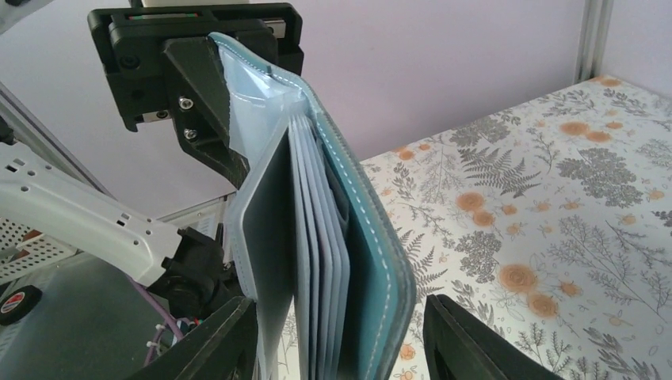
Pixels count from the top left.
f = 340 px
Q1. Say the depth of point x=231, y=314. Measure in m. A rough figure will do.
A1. About 0.08 m

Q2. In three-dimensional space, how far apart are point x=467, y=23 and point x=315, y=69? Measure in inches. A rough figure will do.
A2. About 11 in

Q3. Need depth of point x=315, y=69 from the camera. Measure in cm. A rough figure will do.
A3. About 61 cm

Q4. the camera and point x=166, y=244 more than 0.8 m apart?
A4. No

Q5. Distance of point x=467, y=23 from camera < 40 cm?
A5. No

